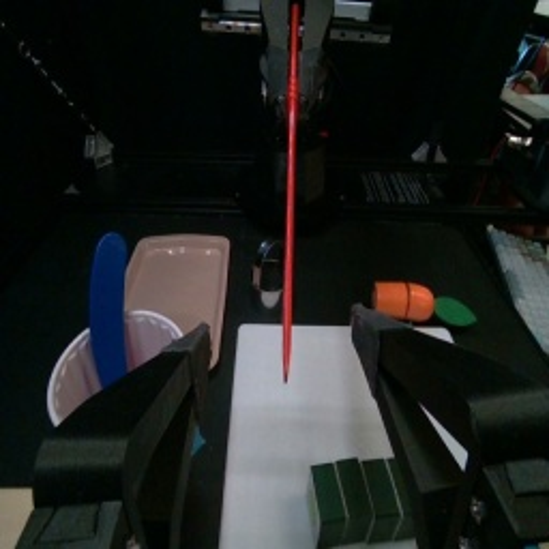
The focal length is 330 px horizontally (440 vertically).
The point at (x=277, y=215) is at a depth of 25.1 in.
